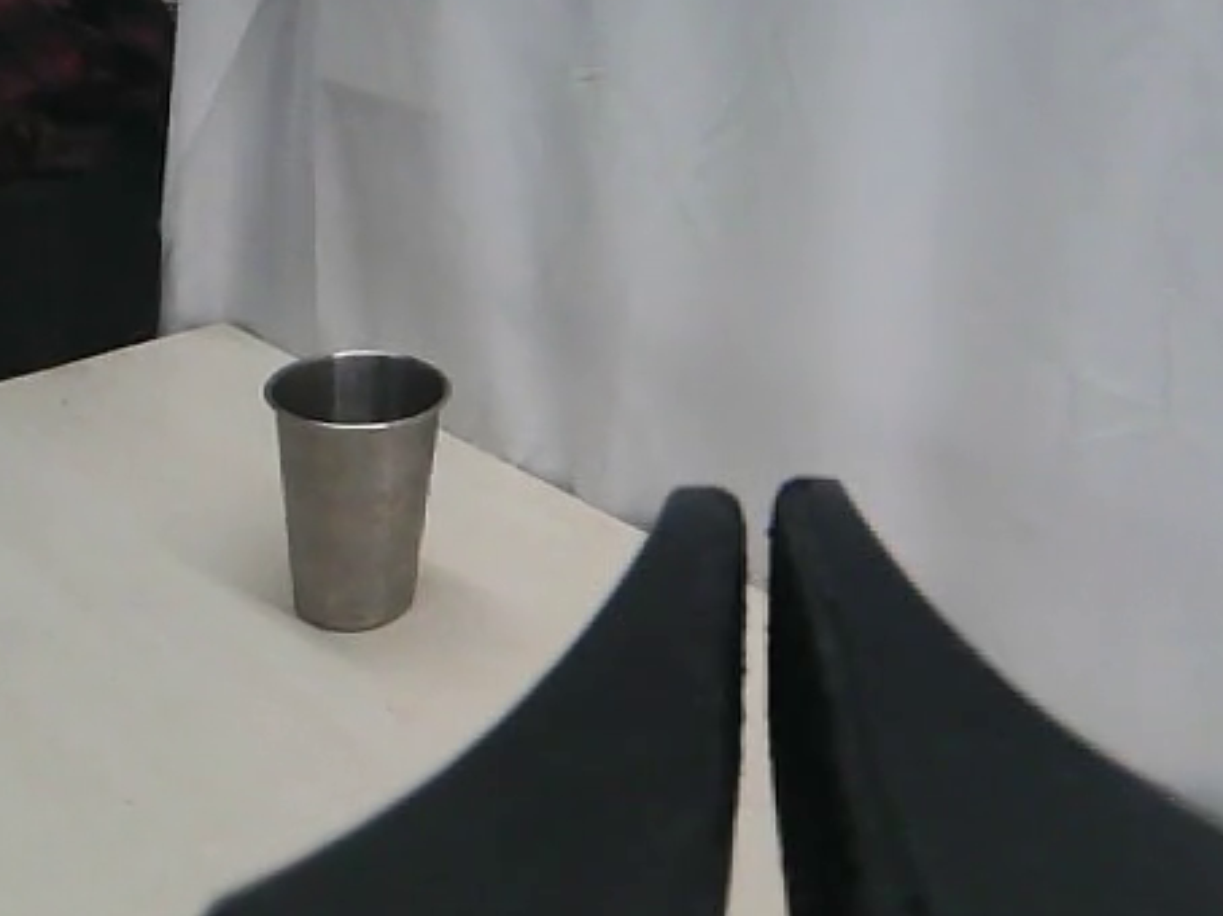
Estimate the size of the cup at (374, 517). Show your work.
Physical size: about 14.1 cm
Edges: (351, 351), (389, 620)
Size in pixels = sqrt((389 - 351)^2 + (620 - 351)^2) = 272 px
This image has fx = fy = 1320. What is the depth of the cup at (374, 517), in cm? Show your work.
Depth = focal length * physical size / size in pixels = 1320 * 14.1 / 272 = 68.4 cm
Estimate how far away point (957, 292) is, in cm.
65.7
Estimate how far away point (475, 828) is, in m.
0.064
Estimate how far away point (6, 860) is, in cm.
52.2
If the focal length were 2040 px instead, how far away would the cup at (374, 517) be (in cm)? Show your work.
Depth = focal length * physical size / size in pixels = 2040 * 14.1 / 272 = 105.8 cm
